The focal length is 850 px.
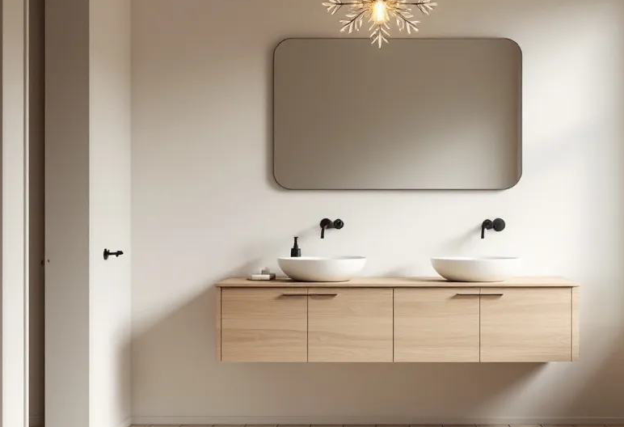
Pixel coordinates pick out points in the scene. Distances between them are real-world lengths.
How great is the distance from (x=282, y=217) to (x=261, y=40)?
99cm

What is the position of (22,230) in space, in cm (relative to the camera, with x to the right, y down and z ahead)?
(-114, 7, 336)

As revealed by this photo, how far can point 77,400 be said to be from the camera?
410cm

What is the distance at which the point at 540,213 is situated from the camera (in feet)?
15.4

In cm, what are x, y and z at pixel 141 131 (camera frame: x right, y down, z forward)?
(-96, -46, 477)

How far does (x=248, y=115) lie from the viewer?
4741 millimetres

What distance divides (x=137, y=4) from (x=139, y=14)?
0.05 m

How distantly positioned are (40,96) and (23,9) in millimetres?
1130

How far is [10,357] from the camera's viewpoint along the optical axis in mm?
3263

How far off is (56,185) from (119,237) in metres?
0.60

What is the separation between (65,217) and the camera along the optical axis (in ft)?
13.3

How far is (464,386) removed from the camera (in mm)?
4690

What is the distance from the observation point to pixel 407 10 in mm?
4723

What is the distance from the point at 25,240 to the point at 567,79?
118 inches

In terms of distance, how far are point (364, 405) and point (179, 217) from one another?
1467 millimetres

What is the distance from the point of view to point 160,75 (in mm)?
4759

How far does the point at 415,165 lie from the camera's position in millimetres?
4698

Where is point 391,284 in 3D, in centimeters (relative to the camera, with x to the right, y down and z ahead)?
(40, 35, 426)
